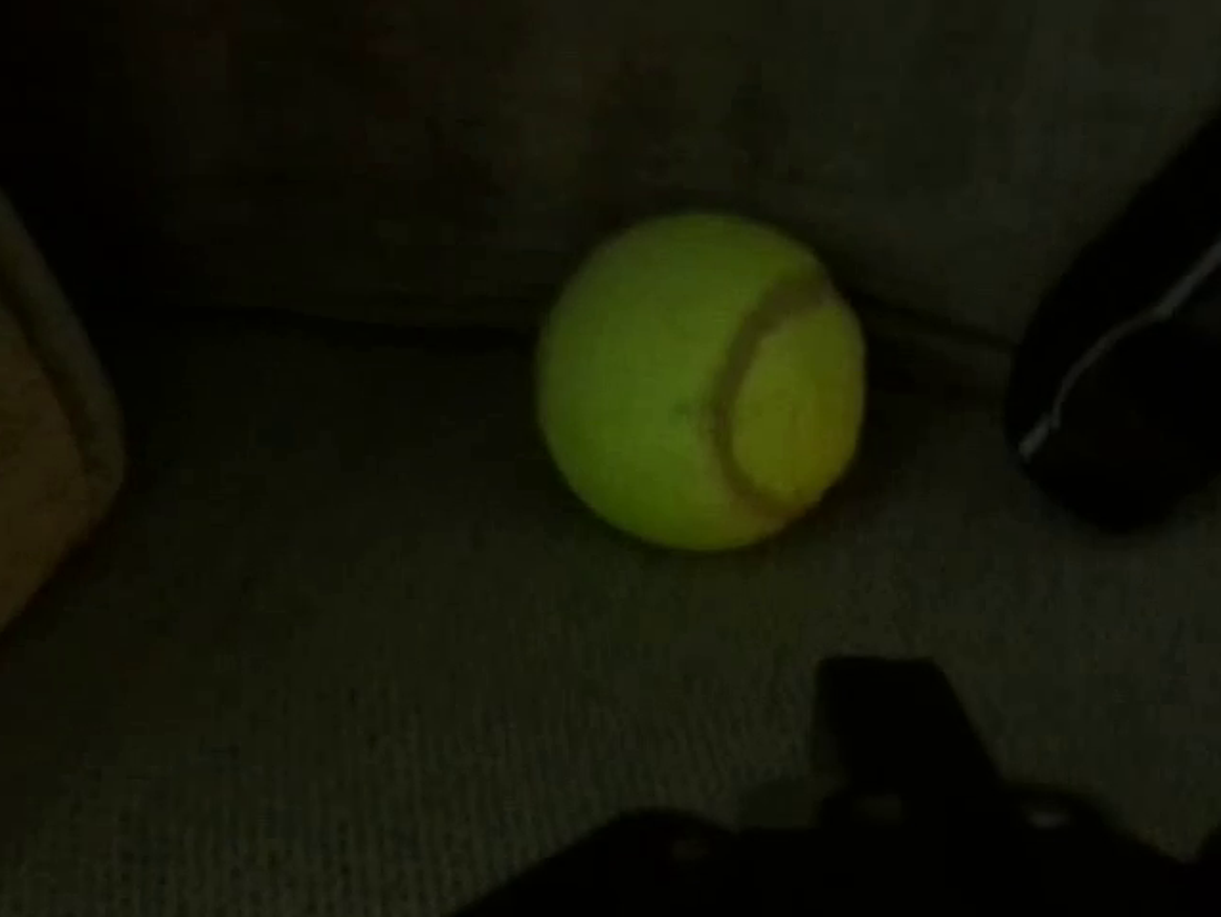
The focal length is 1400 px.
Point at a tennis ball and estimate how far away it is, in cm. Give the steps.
Pixel: (697, 335)
Endpoints: (701, 213), (701, 550)
Size in the image = 550 - 213 = 337 px
Physical size ~ 6.0 cm
Distance from the camera = focal length * physical size / size in the image = 1400 * 6.0 / 337 = 24.9 cm
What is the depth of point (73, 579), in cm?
26.5
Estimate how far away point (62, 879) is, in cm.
21.9
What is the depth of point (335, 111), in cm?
25.8
